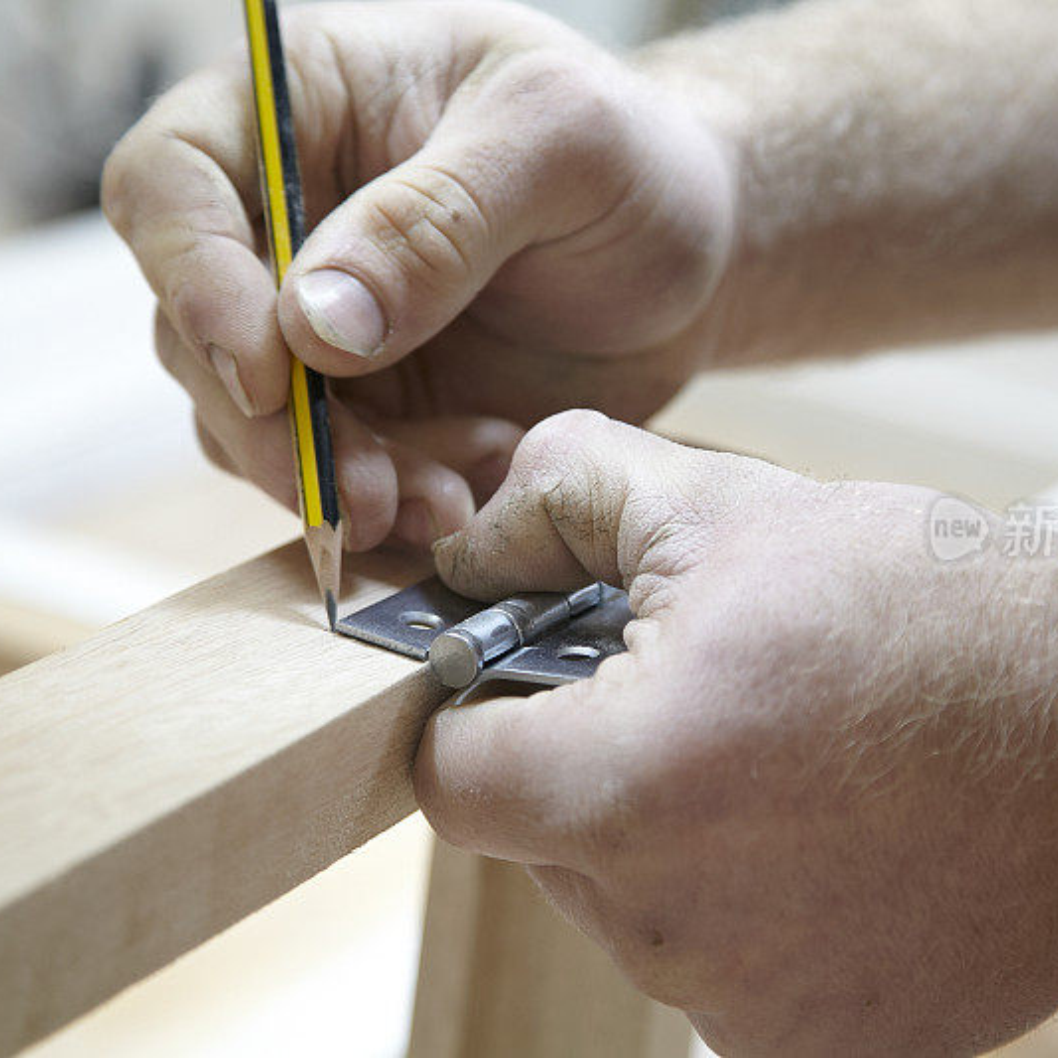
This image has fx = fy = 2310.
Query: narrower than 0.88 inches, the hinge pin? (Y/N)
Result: Y
